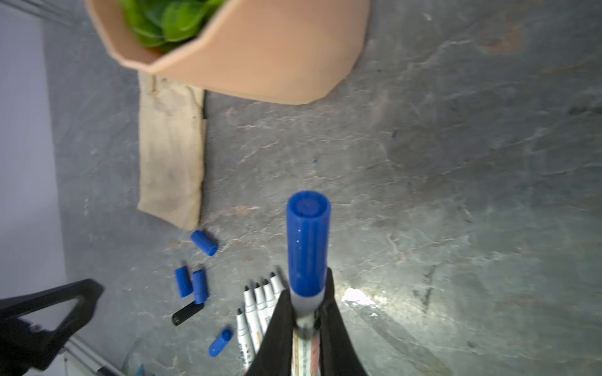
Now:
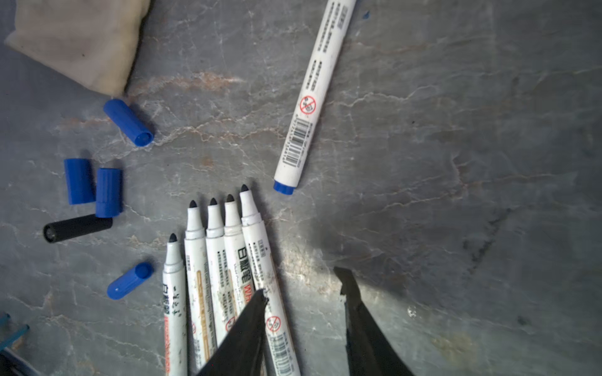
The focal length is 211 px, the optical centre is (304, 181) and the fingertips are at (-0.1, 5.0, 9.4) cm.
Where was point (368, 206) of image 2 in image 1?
[348, 274]
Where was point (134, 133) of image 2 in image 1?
[208, 249]
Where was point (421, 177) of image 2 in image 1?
[374, 251]
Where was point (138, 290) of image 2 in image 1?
[226, 348]
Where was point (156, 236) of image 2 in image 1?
[230, 310]
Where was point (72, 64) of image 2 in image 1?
[170, 213]
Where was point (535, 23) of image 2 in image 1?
[409, 149]
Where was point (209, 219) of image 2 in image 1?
[257, 297]
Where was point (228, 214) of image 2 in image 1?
[267, 292]
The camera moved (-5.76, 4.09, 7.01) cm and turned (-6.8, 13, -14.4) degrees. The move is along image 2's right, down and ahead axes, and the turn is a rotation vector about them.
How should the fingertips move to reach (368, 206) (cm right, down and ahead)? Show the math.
In image 1: (348, 274)
Lens distortion: small
With the camera's turn undone = (348, 274) rotated by (6.8, -13, 14.4) degrees = (279, 247)
Disparity in x = 279 - 368 = -89 px
Pixels from centre = 279 - 304 = -25 px
Depth = (focal length * move right - pixels from centre * move ahead) / disparity = (211 * (-5.76) - (-25) * 7.01) / (-89) = (-1215.36 - (-175.25)) / (-89) = -1040.11 / (-89) = 11.7 cm
Right of the camera = (x - centre x) * depth / focal length = (368 - 304) * 11.7 / 211 = 3.5 cm
Down from the camera = (y - centre y) * depth / focal length = (206 - 181) * 11.7 / 211 = 1.4 cm
From the fingertips = (right, down, depth) - fingertips = (3.5, 1.4, 11.7) - (-0.1, 5.0, 9.4) = (3.6, -3.6, 2.3) cm
Between the fingers? no
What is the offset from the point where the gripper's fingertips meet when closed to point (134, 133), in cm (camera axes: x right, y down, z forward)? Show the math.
In image 1: (208, 249)
Lens distortion: small, but non-square pixels can throw off triangulation
Estimated depth ≈ 14.2 cm
Right of the camera ≈ -11.5 cm
Down from the camera ≈ -3.0 cm
From the fingertips = (right, down, depth) - fingertips = (-11.5, -3.0, 14.2) - (-0.1, 5.0, 9.4) = (-11.4, -8.0, 4.8) cm
Between the fingers? no
